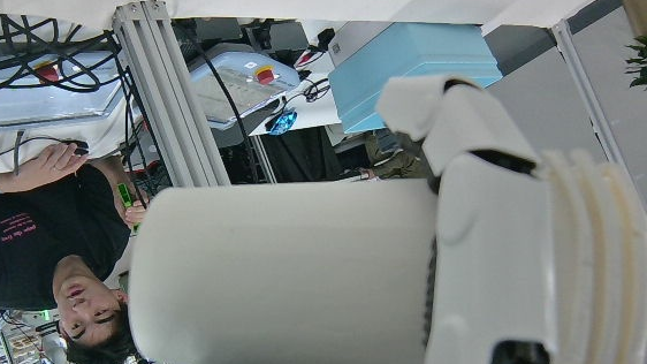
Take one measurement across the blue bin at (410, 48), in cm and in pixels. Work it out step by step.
True size ≈ 33.1 cm
Edges: (334, 96), (482, 38)
Size in the image = √((482 - 334)² + (96 - 38)²) = 159 px
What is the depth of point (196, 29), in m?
0.778
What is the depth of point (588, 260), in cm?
8.7
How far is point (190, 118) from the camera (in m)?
0.634
